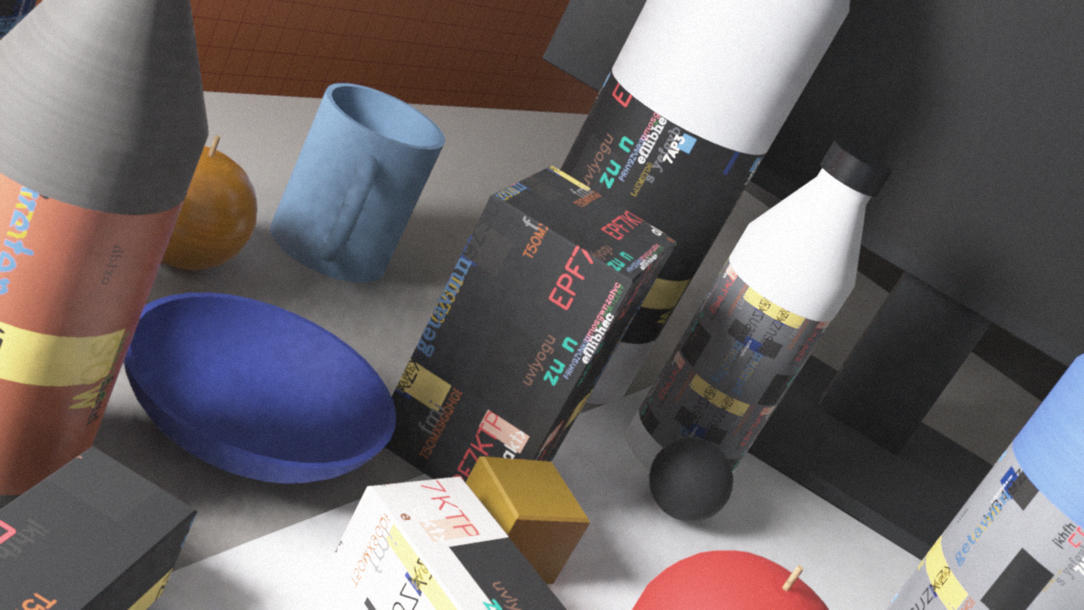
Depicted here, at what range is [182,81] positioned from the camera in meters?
0.355

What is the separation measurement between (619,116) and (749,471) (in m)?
0.209

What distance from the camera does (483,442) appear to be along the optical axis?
52.1 cm

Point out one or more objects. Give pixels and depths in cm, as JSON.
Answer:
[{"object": "cube", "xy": [531, 509], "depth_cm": 48.2}, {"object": "monitor", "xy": [938, 218], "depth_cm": 70.3}]

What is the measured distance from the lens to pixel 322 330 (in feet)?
1.781

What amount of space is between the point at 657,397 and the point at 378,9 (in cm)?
46.2

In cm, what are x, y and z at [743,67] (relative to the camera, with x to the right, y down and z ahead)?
(9.3, -10.9, 57.4)

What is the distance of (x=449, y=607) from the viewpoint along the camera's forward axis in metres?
0.416

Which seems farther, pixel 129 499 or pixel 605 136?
pixel 605 136

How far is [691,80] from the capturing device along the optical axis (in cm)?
58.0

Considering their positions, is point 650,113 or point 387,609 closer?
point 387,609

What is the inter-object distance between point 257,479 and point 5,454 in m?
0.099

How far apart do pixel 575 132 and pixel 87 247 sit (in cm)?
73.9

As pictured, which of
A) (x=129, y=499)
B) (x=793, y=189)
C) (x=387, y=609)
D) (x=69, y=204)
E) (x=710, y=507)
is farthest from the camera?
(x=793, y=189)

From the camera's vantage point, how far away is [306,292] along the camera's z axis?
623mm

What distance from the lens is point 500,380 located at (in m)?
0.510

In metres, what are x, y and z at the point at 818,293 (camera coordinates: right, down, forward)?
(0.128, -0.005, 0.577)

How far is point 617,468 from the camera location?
24.19 inches
